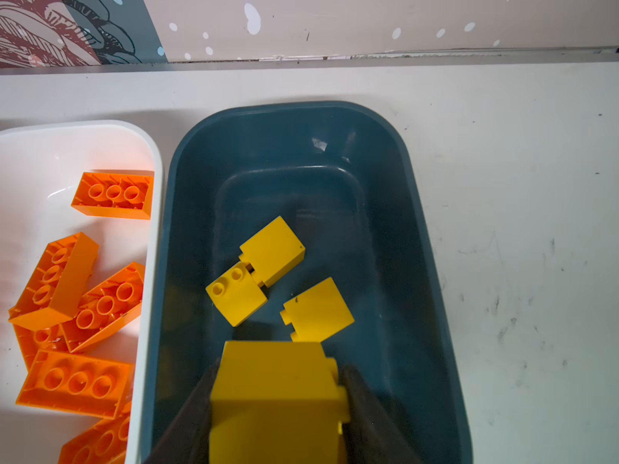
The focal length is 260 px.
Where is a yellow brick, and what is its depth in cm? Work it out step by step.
Location: (318, 313)
Edges: (293, 327), (343, 299)
Span in the image = √((343 − 293)² + (327 − 299)²) = 57 px
Actual span ≈ 3.8 cm
Depth = focal length × actual span ÷ span in the image = 260 × 3.8 ÷ 57 = 17.3 cm
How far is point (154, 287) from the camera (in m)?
0.156
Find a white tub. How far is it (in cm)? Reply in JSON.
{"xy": [0, 210], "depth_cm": 21.3}
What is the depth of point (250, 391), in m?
0.074
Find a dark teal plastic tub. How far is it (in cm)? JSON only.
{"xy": [312, 163], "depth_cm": 23.8}
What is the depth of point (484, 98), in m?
0.268
